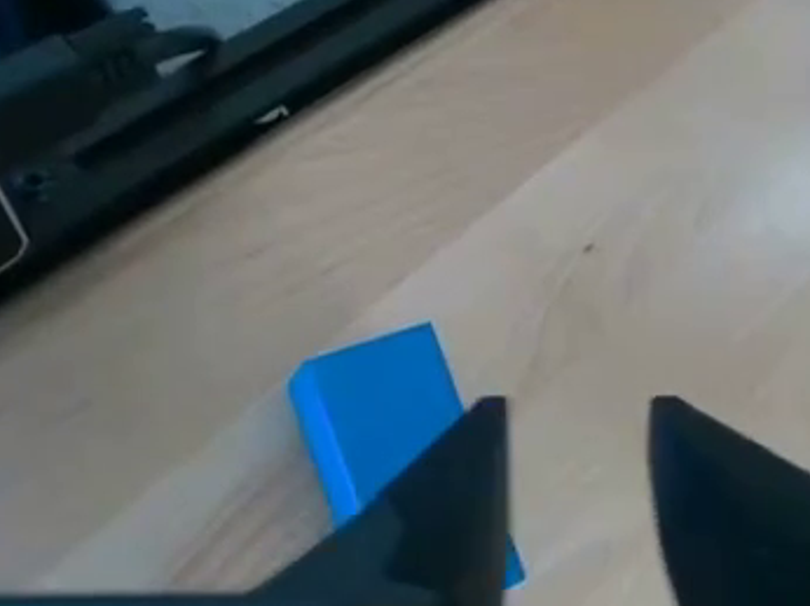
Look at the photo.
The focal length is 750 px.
Question: Can you tell me the distance from the gripper's fingers to the blue block?
(A) 136 mm (B) 62 mm (C) 649 mm (D) 297 mm
Answer: B

